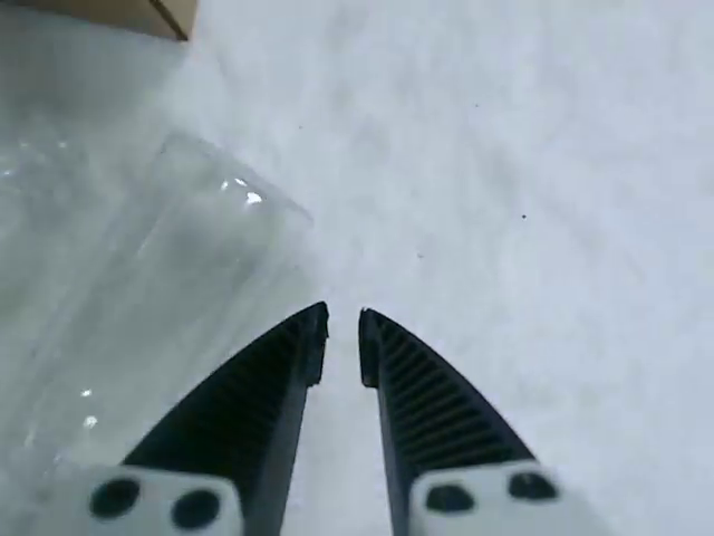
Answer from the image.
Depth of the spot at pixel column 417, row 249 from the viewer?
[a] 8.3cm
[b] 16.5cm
b
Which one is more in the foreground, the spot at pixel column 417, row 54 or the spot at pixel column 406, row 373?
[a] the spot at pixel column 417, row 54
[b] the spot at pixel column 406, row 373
b
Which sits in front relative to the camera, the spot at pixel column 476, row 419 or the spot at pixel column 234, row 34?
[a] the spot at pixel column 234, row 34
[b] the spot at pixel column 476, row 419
b
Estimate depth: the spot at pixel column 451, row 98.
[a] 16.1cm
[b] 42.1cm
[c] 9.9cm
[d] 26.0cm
a
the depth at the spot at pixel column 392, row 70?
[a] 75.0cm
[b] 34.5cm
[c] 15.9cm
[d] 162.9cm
c
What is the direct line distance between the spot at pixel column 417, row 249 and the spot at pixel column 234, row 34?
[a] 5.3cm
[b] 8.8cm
b
